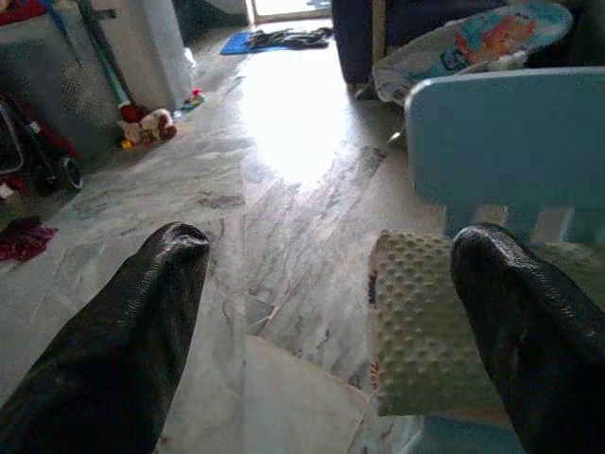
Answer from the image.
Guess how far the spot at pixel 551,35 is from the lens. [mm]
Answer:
I'd say 1281 mm.
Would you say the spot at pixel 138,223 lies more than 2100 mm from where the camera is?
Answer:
No
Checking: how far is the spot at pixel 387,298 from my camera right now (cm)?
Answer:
54.1 cm, roughly.
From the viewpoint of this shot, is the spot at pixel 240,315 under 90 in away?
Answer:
Yes
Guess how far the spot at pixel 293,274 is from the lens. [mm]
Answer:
I'd say 1098 mm.
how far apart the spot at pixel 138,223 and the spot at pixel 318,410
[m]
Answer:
Around 0.878 m, point to point.
